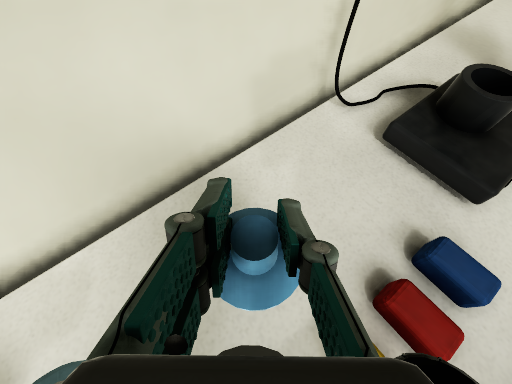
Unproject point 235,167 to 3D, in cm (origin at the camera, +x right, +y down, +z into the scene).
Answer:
(-3.1, -3.8, 36.4)

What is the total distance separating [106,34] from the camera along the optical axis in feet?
0.59

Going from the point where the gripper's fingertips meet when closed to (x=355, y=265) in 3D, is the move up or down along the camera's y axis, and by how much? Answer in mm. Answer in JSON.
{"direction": "down", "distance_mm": 71}

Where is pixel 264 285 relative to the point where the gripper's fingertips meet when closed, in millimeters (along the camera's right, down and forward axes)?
(6, 38, 13)

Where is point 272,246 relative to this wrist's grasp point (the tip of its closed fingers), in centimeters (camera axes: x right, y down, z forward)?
(1.0, 1.0, -0.6)

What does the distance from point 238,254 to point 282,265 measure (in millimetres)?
39

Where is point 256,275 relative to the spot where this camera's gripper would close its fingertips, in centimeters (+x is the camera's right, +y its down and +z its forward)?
(0.1, 3.2, 1.4)

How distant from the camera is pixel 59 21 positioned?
16.0cm

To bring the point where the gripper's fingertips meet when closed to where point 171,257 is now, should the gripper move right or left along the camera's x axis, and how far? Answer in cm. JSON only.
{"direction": "left", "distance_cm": 2.5}

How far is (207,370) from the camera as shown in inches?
0.76

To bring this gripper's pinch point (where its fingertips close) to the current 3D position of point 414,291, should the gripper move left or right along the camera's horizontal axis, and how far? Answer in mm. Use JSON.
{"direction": "right", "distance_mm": 161}

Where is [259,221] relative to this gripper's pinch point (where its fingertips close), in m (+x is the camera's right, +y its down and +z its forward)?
(0.003, -0.003, 0.001)

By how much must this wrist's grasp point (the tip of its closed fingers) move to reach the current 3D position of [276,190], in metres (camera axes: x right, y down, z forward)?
(0.031, -0.021, 0.212)

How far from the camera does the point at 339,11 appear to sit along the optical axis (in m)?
0.32

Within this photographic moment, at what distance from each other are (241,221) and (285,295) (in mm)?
55

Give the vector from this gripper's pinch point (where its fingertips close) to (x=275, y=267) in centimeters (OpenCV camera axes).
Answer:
(1.3, 2.8, 1.7)

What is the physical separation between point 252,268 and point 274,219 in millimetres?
45

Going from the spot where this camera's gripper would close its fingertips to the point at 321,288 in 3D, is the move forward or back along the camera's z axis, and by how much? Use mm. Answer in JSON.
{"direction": "back", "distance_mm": 52}

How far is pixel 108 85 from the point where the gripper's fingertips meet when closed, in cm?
18.6

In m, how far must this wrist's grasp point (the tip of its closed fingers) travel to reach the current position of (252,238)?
0.007
